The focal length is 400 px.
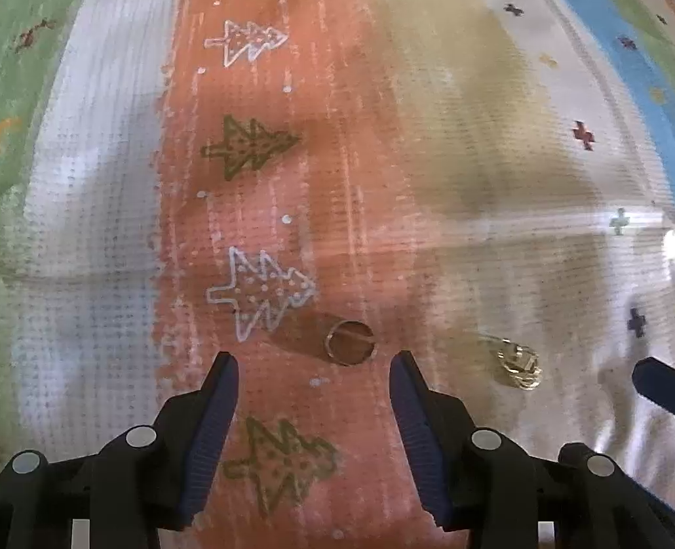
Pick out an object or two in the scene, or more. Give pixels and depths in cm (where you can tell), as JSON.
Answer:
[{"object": "plain ring", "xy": [350, 342]}, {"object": "gold earring", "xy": [518, 368], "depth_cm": 16.2}]

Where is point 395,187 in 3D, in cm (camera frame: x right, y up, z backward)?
(2.6, 3.8, -17.4)

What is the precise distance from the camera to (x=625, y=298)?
0.584 ft

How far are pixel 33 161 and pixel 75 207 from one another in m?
0.040

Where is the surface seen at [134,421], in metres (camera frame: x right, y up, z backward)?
(-0.075, -0.056, -0.131)

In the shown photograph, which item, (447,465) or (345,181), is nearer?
(447,465)

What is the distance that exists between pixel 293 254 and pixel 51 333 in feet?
0.349

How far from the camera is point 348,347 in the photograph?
0.510ft

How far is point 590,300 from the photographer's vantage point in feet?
0.574

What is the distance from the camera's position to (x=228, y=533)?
0.124 m

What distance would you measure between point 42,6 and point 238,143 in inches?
7.94

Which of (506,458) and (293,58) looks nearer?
(506,458)

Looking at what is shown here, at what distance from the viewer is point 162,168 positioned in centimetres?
16.0

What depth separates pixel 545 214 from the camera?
0.181 meters

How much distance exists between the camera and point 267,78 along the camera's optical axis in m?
0.182

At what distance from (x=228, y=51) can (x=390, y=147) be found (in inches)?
3.91

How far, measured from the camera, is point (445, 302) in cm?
16.6

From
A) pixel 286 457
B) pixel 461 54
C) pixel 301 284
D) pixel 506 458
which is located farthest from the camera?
pixel 461 54
